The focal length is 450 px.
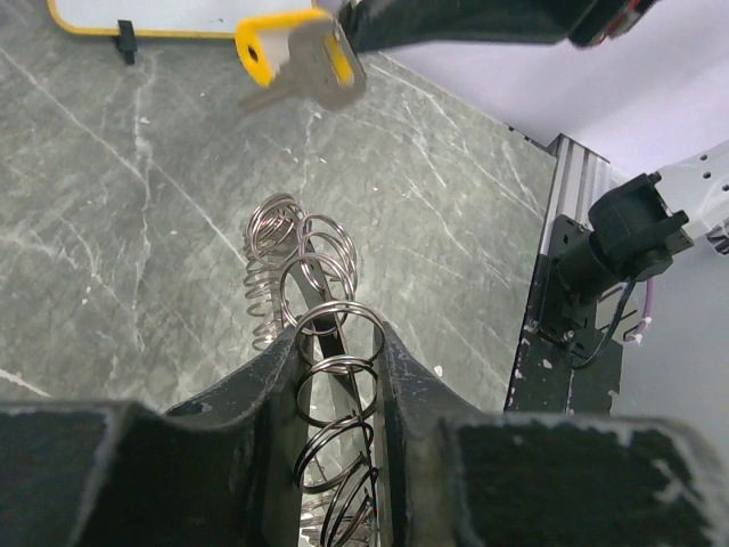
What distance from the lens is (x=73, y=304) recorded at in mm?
341

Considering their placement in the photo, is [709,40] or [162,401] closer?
[162,401]

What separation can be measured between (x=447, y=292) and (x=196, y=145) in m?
0.301

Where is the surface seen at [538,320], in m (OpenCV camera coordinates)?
(0.192, 0.049, 0.488)

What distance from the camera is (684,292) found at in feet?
1.989

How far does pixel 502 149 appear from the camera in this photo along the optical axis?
637 mm

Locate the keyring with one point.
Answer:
(305,268)

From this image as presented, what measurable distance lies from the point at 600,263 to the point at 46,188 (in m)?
0.537

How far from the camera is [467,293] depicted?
18.81 inches

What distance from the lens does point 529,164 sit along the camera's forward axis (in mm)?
639

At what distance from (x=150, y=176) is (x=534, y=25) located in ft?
1.249

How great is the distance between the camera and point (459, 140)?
2.009 ft

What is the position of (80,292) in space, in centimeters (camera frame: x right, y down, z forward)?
(-22.2, 1.2, 34.7)

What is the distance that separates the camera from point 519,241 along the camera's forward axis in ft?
1.798

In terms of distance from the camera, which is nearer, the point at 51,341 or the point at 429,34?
the point at 429,34

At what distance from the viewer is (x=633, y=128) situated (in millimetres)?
662

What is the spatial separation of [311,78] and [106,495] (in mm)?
121

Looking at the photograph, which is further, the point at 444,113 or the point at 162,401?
the point at 444,113
